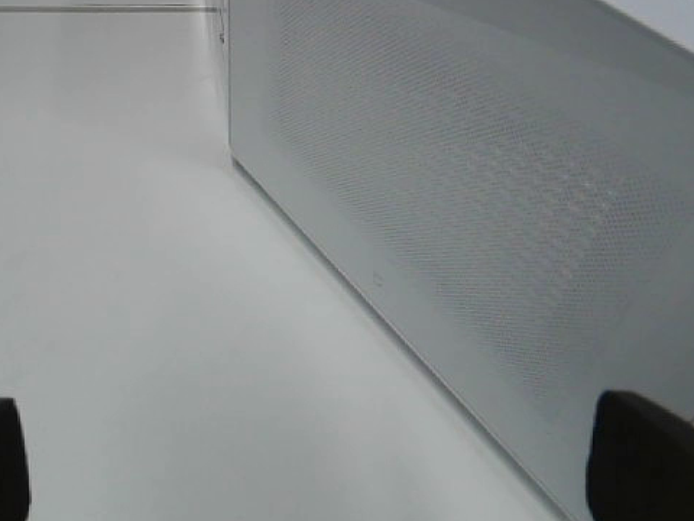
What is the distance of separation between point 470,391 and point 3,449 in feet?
1.007

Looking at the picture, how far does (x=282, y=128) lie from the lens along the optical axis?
43.4cm

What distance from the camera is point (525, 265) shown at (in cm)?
31.0

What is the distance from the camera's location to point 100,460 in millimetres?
361

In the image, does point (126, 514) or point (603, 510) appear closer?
point (603, 510)

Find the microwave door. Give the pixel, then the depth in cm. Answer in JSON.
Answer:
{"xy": [489, 206], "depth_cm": 31.3}

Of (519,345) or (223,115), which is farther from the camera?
(223,115)

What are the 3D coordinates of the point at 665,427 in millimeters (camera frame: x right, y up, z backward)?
(46, -24, -105)

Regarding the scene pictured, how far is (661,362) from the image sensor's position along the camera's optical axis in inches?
10.72

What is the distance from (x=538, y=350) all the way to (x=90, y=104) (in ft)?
1.280

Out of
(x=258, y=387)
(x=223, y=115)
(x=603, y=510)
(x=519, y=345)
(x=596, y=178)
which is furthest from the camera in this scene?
(x=223, y=115)

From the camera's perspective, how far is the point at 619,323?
0.281m

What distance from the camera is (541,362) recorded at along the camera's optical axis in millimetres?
328

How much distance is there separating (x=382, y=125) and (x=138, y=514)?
22.5 cm

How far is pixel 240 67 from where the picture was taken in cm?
44.4

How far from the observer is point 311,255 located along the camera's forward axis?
0.466 metres

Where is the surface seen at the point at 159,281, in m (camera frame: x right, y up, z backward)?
(-0.117, -0.013, -0.439)

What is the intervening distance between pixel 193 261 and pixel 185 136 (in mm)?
122
